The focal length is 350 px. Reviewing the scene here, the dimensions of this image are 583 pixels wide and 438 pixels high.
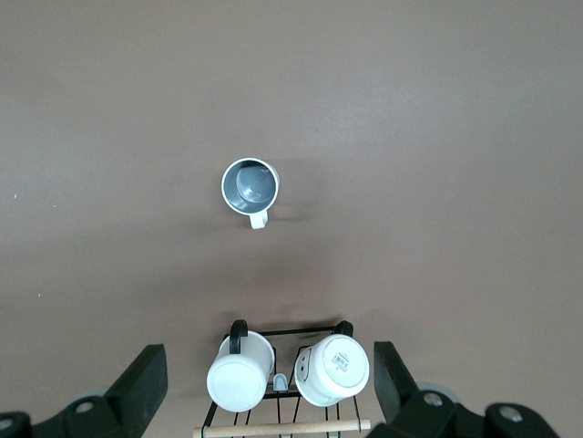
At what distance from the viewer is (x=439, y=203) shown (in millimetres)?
596

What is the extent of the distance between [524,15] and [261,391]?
2.282 feet

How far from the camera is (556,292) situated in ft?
2.02

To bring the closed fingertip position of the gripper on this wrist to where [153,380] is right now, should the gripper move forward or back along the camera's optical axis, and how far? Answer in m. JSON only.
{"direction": "back", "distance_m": 0.027}

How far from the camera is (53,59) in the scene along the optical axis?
57.7cm

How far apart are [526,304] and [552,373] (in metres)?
0.15

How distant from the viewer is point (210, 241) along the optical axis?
62.2 centimetres

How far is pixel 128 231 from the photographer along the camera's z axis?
62.3cm

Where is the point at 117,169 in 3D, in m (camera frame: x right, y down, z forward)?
(-0.305, -0.088, 0.605)

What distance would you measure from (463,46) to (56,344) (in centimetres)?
89.1

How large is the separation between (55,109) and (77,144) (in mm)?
67

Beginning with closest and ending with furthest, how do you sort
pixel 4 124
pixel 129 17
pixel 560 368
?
pixel 129 17, pixel 4 124, pixel 560 368

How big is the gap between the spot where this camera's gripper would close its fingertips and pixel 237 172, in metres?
0.44

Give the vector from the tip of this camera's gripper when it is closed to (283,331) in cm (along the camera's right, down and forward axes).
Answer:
(-0.8, 14.4, 48.2)

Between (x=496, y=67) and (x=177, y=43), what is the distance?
512 millimetres

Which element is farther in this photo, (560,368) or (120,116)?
(560,368)

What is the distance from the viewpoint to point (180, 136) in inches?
23.30

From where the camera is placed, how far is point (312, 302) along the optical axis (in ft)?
2.08

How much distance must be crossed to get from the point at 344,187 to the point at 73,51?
1.642ft

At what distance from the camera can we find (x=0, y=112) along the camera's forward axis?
595 millimetres

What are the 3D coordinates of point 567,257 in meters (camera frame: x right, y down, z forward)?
(0.474, 0.064, 0.603)

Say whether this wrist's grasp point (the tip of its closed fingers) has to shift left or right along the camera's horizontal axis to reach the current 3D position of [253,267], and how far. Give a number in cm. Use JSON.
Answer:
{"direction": "left", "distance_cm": 6.0}

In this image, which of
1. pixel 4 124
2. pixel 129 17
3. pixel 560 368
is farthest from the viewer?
pixel 560 368

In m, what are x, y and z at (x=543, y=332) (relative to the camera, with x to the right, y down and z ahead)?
(0.449, 0.202, 0.628)

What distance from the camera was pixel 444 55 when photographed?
0.55 m

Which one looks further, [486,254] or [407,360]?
[407,360]
